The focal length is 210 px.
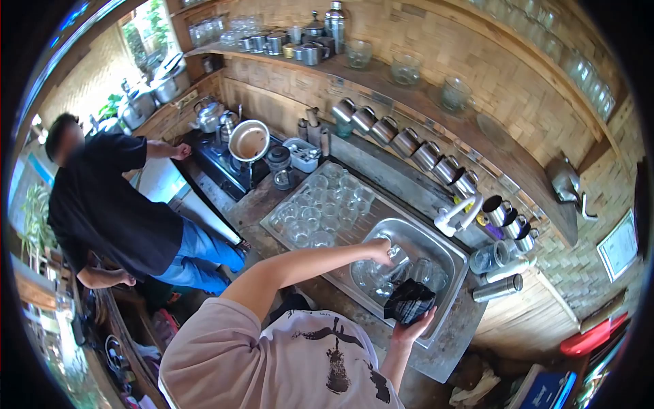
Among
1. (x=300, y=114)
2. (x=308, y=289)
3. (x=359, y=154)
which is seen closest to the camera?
(x=308, y=289)

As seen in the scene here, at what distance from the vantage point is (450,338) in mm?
553

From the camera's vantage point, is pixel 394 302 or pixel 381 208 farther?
pixel 381 208

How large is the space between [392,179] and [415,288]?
43.6 cm

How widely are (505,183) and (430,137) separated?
35.0cm

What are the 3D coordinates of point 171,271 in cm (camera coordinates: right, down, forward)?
(-72.2, 27.7, 71.7)

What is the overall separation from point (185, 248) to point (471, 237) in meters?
1.198

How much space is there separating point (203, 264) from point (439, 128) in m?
1.400

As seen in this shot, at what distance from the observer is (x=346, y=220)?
0.756 meters

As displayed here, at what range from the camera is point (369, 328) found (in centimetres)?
58.8

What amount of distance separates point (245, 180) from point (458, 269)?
0.982 meters

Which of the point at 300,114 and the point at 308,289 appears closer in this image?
the point at 308,289

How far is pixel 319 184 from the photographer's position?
0.837m

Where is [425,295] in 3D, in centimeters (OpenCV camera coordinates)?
(26.4, 23.7, 50.6)

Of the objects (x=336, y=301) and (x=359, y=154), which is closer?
(x=336, y=301)

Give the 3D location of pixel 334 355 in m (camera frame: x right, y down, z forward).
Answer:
(0.008, 0.258, 0.309)

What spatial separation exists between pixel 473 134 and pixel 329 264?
0.483 m

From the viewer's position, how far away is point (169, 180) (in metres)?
0.876

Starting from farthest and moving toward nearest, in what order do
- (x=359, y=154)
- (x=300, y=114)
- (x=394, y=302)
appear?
(x=300, y=114) → (x=359, y=154) → (x=394, y=302)

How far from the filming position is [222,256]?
1156 millimetres

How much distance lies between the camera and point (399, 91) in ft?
1.520

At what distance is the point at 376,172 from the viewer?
32.56 inches

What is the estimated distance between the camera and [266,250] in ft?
2.311
